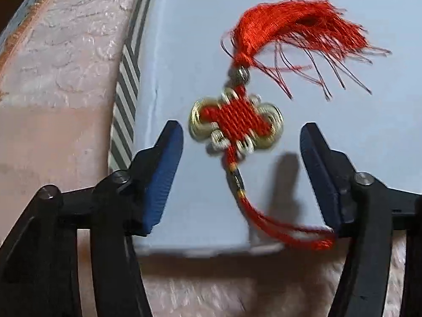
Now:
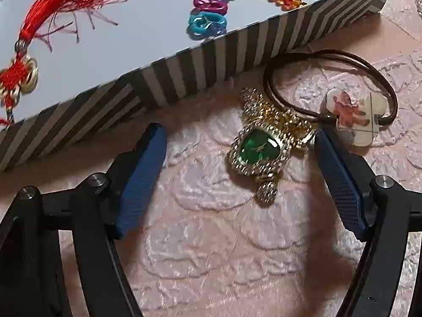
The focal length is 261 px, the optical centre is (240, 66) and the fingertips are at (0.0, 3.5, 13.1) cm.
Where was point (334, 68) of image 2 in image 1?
out of view
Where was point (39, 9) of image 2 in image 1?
[262, 30]
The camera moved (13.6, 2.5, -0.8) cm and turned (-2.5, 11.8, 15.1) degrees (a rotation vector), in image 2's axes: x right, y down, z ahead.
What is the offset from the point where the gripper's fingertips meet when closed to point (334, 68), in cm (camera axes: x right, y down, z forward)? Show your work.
Same point in image 1: out of view, so can't triangulate
Estimated depth ≈ 14.7 cm
Right of the camera ≈ 5.6 cm
Down from the camera ≈ 0.1 cm
From the fingertips = (right, down, depth) − fingertips = (5.6, 0.1, 14.7) − (0.0, 3.5, 13.1) = (5.6, -3.4, 1.6) cm
Between the fingers? no
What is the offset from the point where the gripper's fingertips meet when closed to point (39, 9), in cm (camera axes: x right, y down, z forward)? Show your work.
Same point in image 1: (262, 30)
Lens distortion: too large to triangulate
Estimated depth ≈ 16.5 cm
Right of the camera ≈ -16.6 cm
Down from the camera ≈ -4.7 cm
From the fingertips = (right, down, depth) − fingertips = (-16.6, -4.7, 16.5) − (0.0, 3.5, 13.1) = (-16.6, -8.2, 3.4) cm
Between the fingers? no
